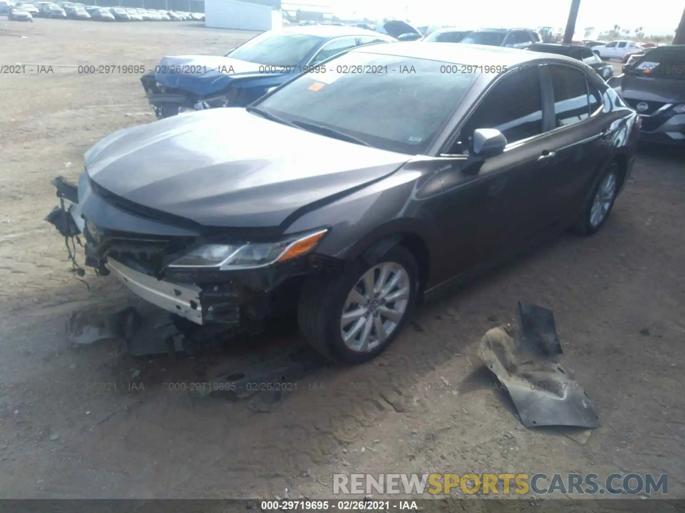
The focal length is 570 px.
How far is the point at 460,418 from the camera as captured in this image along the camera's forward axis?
3086 millimetres

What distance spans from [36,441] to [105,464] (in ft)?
1.31

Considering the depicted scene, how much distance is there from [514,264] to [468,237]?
4.50 feet

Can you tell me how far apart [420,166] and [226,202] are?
1.18 metres

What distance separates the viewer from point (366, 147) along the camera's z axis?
3.43 meters

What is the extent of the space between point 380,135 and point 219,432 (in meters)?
1.99

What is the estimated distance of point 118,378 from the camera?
3.16 metres

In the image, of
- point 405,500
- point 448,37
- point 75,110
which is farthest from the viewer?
point 448,37

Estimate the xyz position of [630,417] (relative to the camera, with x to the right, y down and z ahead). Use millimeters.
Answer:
(1613, 903, 3170)

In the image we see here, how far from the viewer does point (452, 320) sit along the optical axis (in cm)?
396

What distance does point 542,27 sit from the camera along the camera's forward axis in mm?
36344

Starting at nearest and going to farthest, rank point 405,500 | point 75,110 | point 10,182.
point 405,500 → point 10,182 → point 75,110

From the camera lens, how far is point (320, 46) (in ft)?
26.2

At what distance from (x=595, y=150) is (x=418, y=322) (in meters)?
2.27

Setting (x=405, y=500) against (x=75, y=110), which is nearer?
(x=405, y=500)

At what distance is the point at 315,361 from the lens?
341 centimetres

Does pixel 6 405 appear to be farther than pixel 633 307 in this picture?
No

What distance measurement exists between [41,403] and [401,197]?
2.20 metres

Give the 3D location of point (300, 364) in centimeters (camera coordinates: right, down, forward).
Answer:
(-25, 64, 337)

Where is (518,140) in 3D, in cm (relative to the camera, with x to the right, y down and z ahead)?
(122, -80, 392)

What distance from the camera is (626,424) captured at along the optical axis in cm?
312

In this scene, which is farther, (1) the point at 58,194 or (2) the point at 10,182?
(2) the point at 10,182

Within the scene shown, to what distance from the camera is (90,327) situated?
323cm
